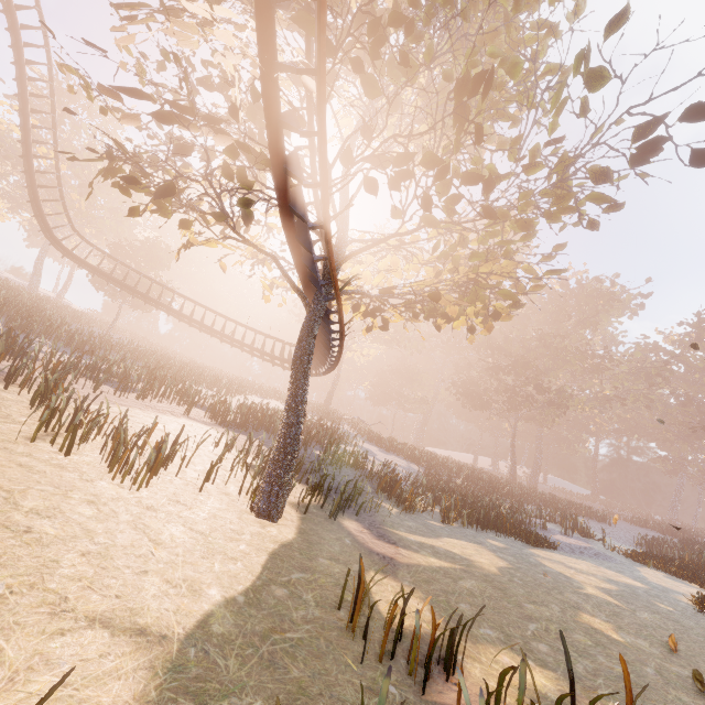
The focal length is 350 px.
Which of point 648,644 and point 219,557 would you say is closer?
point 219,557

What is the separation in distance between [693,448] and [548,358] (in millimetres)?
32912

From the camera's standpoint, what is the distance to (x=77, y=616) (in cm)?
423

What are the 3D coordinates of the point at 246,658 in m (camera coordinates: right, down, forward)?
(-1.33, 3.84, 4.43)

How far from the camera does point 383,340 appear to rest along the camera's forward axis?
4538 cm

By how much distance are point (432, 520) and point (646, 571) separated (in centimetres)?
976

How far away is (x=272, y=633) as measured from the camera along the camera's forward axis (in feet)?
16.5

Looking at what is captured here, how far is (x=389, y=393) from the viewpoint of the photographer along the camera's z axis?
51.9 m

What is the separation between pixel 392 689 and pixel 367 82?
10415mm

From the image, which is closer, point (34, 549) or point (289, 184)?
point (34, 549)

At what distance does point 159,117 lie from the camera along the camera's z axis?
7035mm

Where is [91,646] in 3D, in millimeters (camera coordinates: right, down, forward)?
(-2886, 3252, 3904)

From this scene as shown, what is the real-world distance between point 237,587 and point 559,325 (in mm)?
58758

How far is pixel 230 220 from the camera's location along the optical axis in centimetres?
1078

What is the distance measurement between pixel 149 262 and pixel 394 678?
41474 mm

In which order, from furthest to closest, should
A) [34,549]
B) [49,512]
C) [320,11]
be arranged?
[49,512] → [320,11] → [34,549]

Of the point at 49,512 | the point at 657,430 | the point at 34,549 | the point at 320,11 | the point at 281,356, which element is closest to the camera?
the point at 34,549

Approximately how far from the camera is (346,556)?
8.52m

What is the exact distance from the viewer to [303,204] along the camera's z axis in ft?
28.3

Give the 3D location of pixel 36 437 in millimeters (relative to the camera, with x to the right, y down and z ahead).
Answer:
(-7617, 2060, 8508)

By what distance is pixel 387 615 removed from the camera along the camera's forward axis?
19.7ft

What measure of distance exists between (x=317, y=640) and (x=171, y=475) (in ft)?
20.0

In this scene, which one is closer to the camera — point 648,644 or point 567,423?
point 648,644
